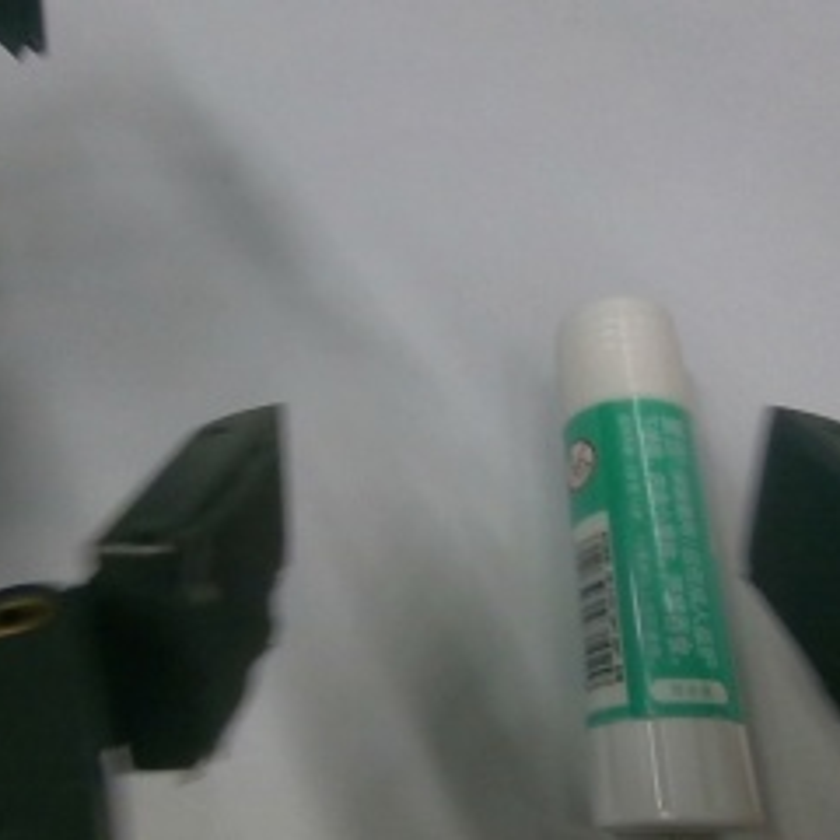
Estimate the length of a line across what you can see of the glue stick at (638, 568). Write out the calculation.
Actual span ~ 2.3 cm
Edges: (578, 574), (714, 561)
Span in pixels = sqrt((714 - 578)**2 + (574 - 561)**2) = 137 px
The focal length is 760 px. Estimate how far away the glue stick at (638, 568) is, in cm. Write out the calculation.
Distance = focal length * actual span / span in pixels = 760 * 2.3 / 137 = 12.8 cm
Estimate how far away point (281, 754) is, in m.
0.14
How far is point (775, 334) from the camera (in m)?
0.18
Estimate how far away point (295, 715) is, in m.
0.14
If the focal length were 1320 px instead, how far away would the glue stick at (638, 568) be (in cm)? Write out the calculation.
Distance = focal length * actual span / span in pixels = 1320 * 2.3 / 137 = 22.2 cm
